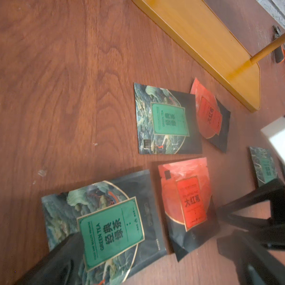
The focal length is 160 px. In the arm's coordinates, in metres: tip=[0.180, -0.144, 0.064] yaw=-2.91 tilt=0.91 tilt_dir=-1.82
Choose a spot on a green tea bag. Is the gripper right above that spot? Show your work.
Green tea bag: at (111, 227)
Where the gripper would land: (125, 225)
Error right in the image ≈ -0.011 m
Error up in the image ≈ 0.000 m
Image right, in the arm's axes = (cos(yaw), sin(yaw)) = (cos(-2.91), sin(-2.91)) = (-0.973, -0.230)
Image up, in the arm's axes = (-sin(yaw), cos(yaw)) = (0.230, -0.973)
Move = error right * image right + error up * image up = -0.011 * (-0.973, -0.230) + 0.000 * (0.230, -0.973) = (0.011, 0.003) m
Goal = tip + move = (0.180, -0.144) + (0.011, 0.003) = (0.191, -0.141) m
Distance to move = sqrt(0.011^2 + 0.003^2) = 0.011 m
Lined up (within 0.02 m)? 0.011 < 0.02, so yes
